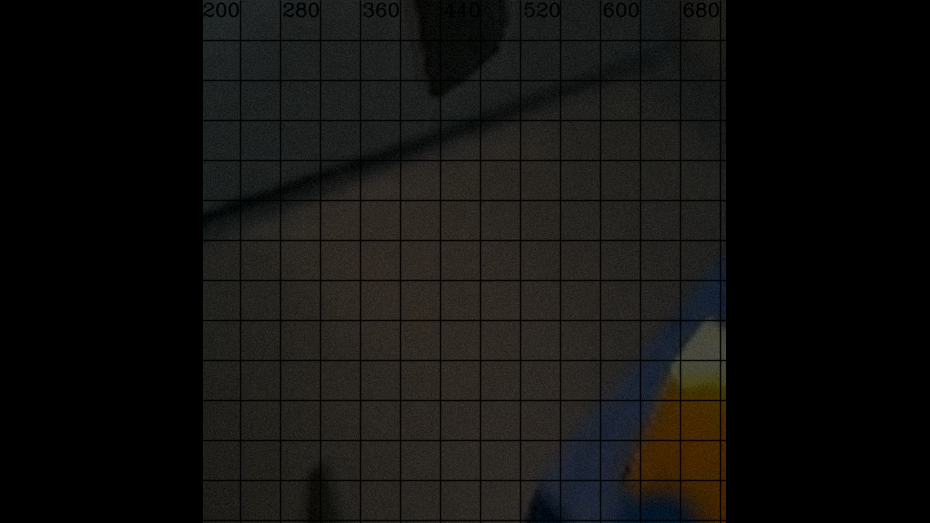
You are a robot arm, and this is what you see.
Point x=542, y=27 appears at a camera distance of 53.3 cm.
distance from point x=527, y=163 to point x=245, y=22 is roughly 16.9 cm
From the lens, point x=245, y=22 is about 41.8 cm away.
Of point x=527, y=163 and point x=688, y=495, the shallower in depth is point x=688, y=495.
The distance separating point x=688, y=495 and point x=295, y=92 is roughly 25.7 cm.
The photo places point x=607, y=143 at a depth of 52.1 cm.
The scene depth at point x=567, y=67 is 54.5 cm.
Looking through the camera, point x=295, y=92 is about 43.0 cm away.
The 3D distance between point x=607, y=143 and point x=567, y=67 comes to 5.3 cm.
